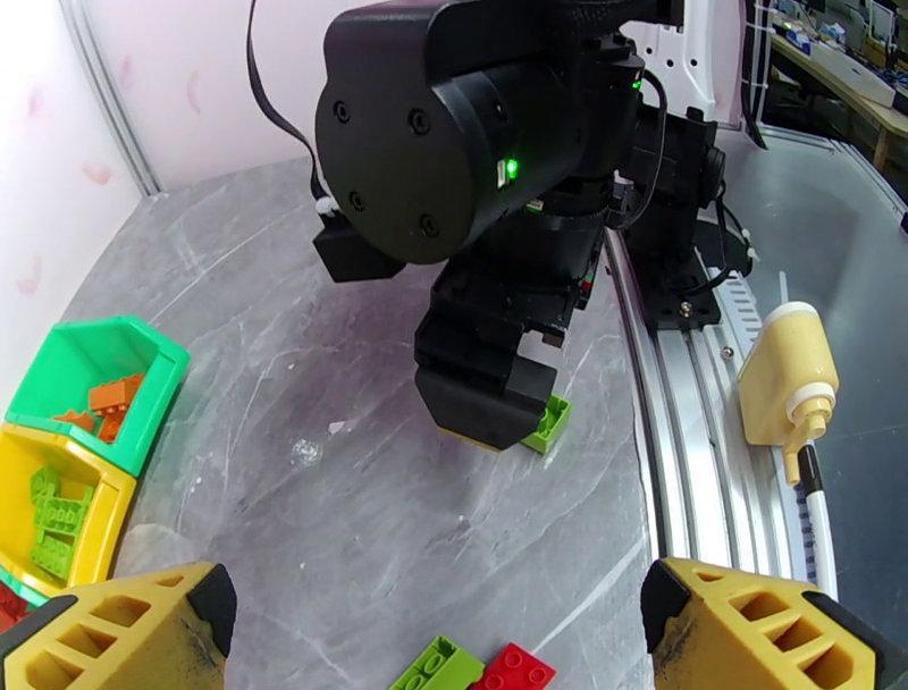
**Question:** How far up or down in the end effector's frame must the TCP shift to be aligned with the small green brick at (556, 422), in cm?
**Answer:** Down by 9.0 cm

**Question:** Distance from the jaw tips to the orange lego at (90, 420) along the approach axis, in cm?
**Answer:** 24.0 cm

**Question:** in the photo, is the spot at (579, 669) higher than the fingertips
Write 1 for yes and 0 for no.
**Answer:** 0

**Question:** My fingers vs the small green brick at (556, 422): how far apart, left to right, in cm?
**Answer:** Right by 7.4 cm

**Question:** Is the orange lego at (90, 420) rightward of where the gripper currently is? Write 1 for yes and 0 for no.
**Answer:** 0

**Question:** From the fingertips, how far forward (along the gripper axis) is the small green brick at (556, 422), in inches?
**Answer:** 7.5 in

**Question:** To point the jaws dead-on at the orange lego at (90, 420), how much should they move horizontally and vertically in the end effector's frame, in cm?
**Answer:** Left by 34.4 cm and down by 13.5 cm

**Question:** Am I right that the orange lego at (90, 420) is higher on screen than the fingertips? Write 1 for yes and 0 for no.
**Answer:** 1

